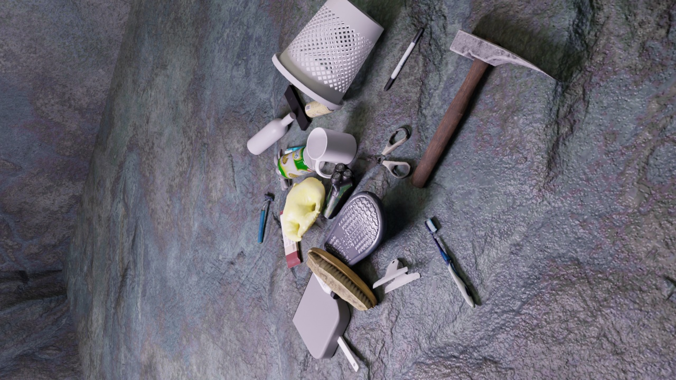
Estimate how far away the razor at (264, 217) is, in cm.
137.7
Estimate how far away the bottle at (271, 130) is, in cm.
134.8
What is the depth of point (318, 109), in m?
1.186
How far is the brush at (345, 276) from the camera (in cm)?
105.4
